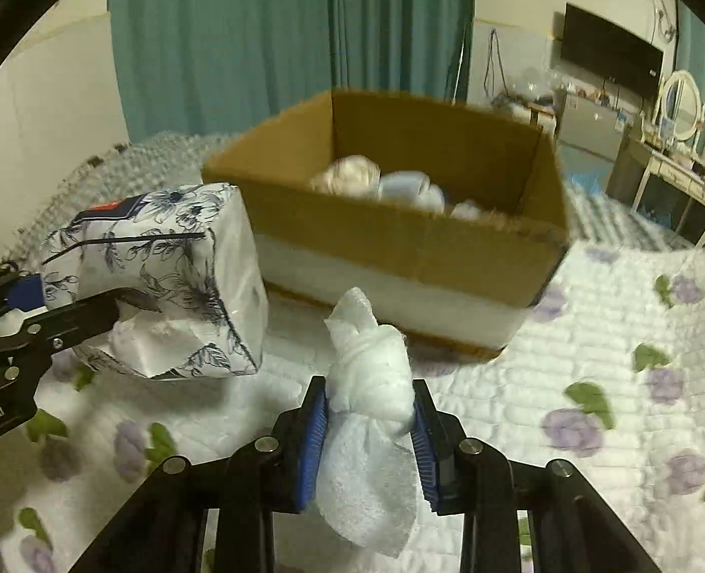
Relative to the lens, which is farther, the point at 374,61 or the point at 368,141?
the point at 374,61

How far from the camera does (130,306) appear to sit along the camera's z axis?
0.356 feet

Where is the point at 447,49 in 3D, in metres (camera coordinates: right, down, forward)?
(0.577, -1.542, 1.494)

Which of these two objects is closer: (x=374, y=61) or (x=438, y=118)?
(x=438, y=118)

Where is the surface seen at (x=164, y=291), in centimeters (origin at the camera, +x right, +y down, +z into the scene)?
(-7.0, 0.1, 10.1)

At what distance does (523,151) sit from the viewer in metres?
0.238

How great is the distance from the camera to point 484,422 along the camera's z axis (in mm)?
167

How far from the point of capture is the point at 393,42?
155.5 centimetres

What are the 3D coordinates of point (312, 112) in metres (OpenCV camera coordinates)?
(-0.039, -0.166, 0.261)

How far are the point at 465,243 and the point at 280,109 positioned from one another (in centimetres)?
166.5

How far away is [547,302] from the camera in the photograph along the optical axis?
8.85 inches

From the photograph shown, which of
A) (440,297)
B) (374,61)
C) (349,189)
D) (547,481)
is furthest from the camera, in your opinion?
(374,61)

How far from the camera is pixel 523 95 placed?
4.060ft

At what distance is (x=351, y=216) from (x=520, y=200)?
21.5cm

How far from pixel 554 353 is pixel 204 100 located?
1328 mm

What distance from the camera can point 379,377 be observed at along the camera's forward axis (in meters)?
0.097

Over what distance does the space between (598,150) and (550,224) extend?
174.7 centimetres

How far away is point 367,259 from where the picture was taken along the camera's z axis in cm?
16.2

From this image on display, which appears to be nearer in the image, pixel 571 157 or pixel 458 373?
pixel 458 373

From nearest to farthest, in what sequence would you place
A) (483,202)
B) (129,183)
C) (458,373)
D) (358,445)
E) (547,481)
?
(547,481)
(358,445)
(458,373)
(483,202)
(129,183)

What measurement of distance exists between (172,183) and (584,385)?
53.4 centimetres

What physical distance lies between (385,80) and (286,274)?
6.887 ft

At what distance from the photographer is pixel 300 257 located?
7.21 inches
